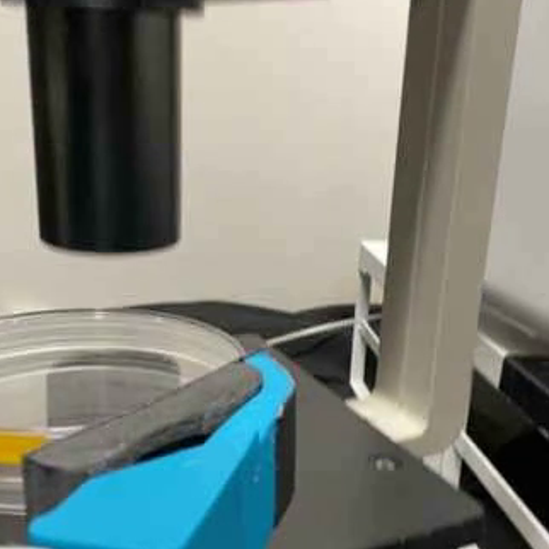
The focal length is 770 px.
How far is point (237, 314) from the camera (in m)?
1.001
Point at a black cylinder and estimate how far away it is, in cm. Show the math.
Location: (103, 63)
Endpoints: (103, 9), (103, 251)
Size in the image = 251 - 9 = 242 px
Real size ~ 6.7 cm
Distance from the camera = focal length * real size / size in the image = 770 * 6.7 / 242 = 21.3 cm
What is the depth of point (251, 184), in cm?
100.4
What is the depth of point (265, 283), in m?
1.044
